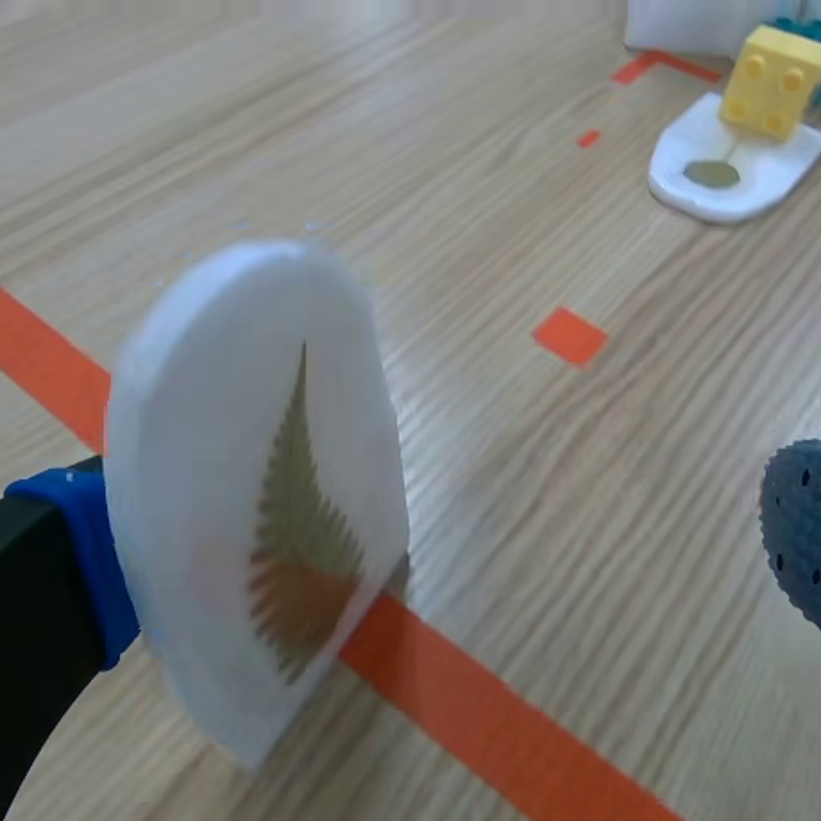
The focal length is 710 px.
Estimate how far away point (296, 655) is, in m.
0.141
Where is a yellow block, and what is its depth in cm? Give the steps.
Pixel: (780, 70)
Edge pixels: (735, 66), (811, 97)
Size in the image = sqrt((811 - 735)^2 + (97 - 66)^2) = 82 px
True size: about 3.2 cm
Depth = focal length * true size / size in the image = 710 * 3.2 / 82 = 27.7 cm
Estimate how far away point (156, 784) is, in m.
0.144
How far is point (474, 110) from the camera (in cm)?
30.8
